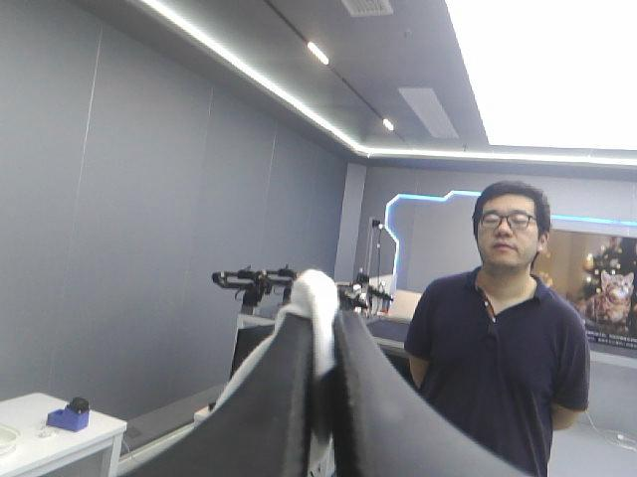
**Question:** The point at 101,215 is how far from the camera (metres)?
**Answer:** ~2.813m

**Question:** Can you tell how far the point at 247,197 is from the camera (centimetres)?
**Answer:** ~417.9cm

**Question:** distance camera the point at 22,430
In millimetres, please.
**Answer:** ~2008mm

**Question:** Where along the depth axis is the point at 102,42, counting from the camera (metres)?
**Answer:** ~2.786m

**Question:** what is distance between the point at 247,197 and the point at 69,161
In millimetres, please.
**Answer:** ~1723mm

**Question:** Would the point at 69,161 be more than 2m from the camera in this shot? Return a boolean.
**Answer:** true

